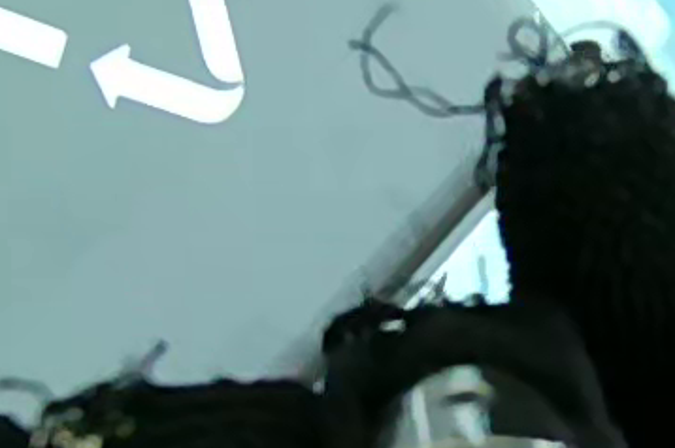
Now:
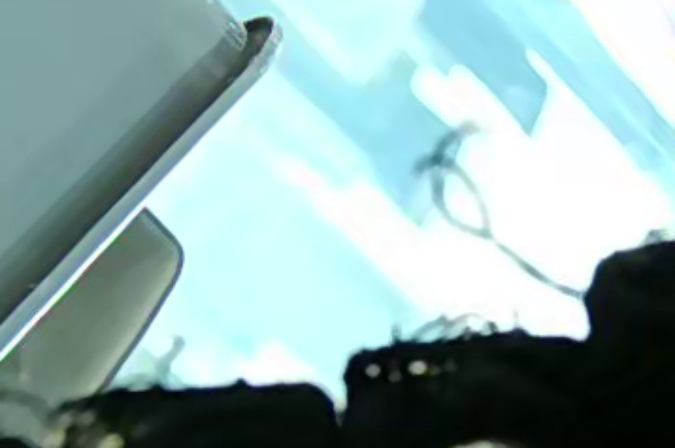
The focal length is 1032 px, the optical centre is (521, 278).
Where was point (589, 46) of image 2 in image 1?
out of view
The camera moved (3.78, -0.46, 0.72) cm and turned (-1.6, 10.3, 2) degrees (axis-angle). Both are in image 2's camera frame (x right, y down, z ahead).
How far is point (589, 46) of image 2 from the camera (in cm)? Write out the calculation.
Match in image 1: out of view, so can't triangulate
Estimated depth ≈ 98.5 cm
